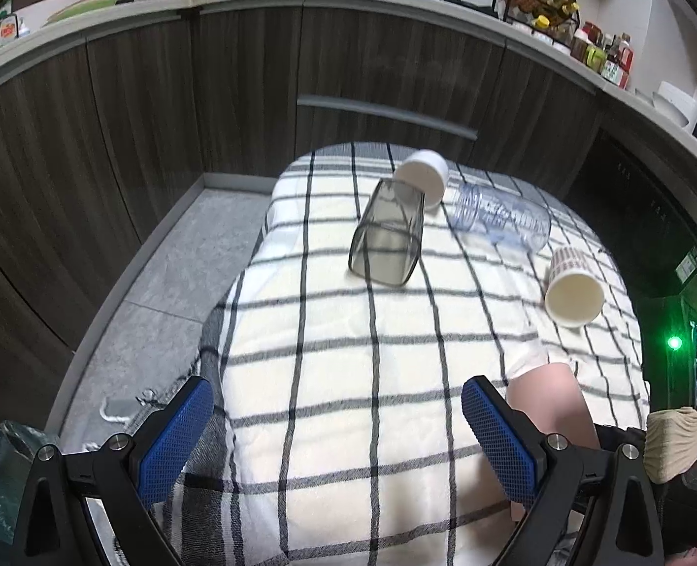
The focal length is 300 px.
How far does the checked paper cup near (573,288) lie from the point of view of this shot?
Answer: 25.8 cm
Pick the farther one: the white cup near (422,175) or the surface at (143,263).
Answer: the surface at (143,263)
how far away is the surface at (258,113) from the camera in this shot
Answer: 87.5 cm
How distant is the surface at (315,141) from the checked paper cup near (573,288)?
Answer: 91.3 cm
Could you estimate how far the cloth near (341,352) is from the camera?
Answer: 23.1 cm
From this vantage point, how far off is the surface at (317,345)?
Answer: 23.2 cm
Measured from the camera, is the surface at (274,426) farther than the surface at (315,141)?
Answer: nope
